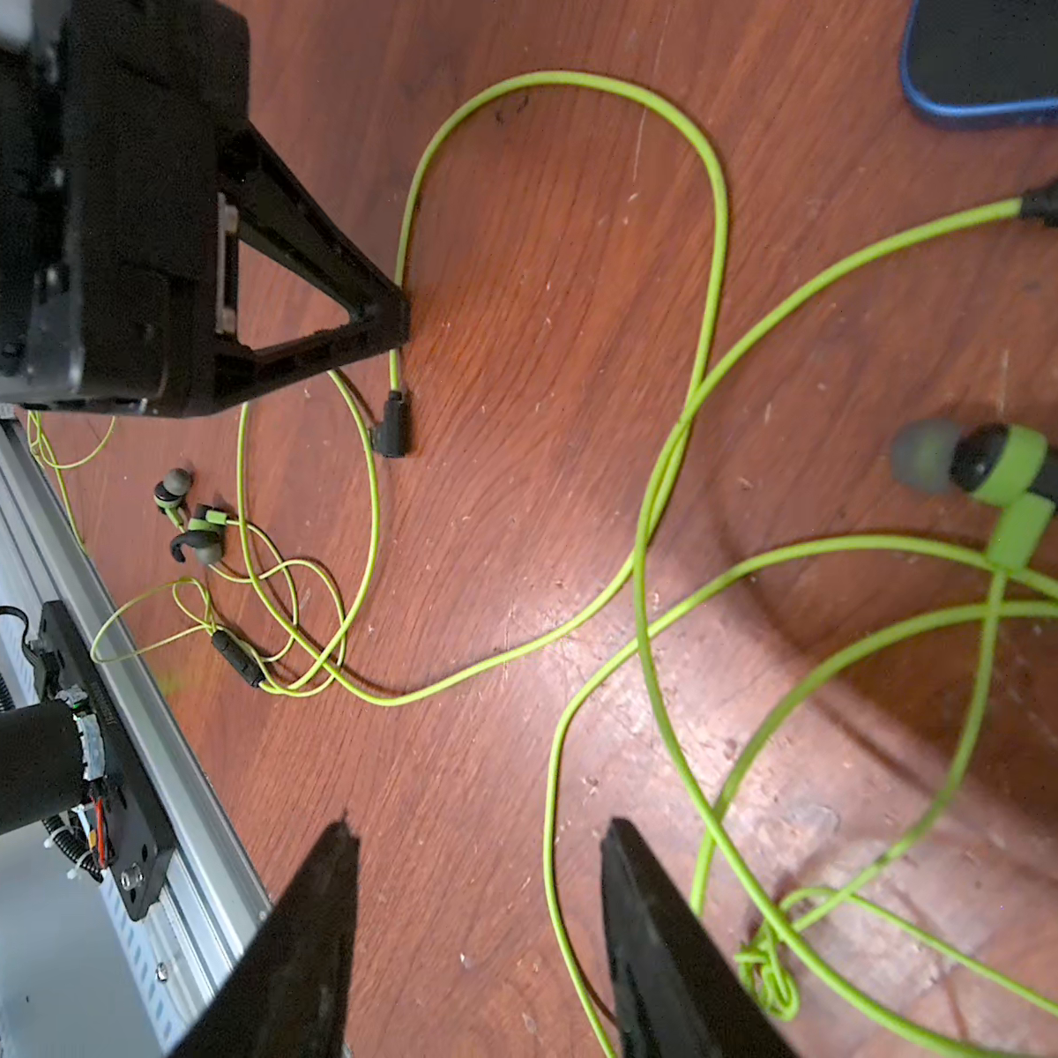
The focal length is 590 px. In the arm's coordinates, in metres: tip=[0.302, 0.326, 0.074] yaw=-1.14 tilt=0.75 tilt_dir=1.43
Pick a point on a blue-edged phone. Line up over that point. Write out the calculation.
Blue-edged phone: at (1001, 60)
Where the gripper would land: (643, 729)
Error right in the picture ≈ 0.058 m
Error up in the picture ≈ 0.117 m
Picture right, in the arm's axes = (cos(yaw), sin(yaw)) = (cos(-1.14), sin(-1.14)) = (0.418, -0.909)
Picture up, in the arm's axes = (-sin(yaw), cos(yaw)) = (0.909, 0.418)
Move = error right * picture right + error up * picture up = 0.058 * (0.418, -0.909) + 0.117 * (0.909, 0.418) = (0.131, -0.004) m
Target = tip + move = (0.302, 0.326) + (0.131, -0.004) = (0.433, 0.322) m
Distance to move = sqrt(0.131^2 + (-0.004)^2) = 0.131 m
Lined up to begin with (within 0.02 m)? 0.131 >= 0.02, so no
